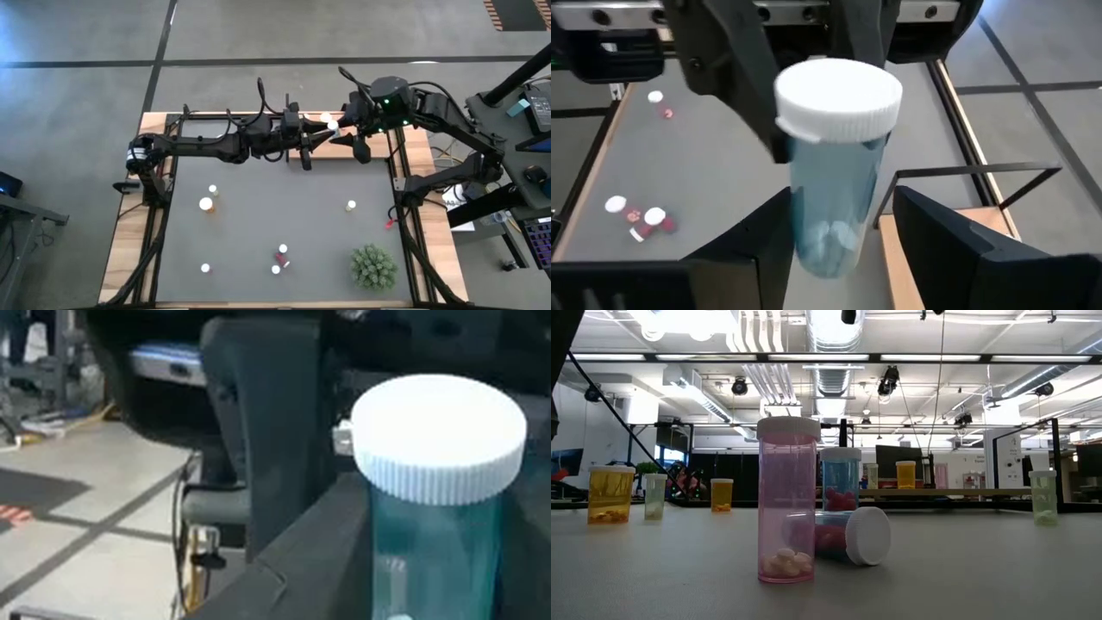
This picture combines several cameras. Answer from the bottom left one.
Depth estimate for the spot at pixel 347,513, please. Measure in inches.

Around 3.6 in

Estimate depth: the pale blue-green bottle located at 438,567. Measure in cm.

Around 10.2 cm

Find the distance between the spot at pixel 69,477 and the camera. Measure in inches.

Around 136.6 in

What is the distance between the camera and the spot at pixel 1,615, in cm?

Around 238.5 cm

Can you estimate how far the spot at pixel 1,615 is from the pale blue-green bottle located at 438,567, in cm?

Around 249.3 cm

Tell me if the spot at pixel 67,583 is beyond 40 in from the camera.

Yes

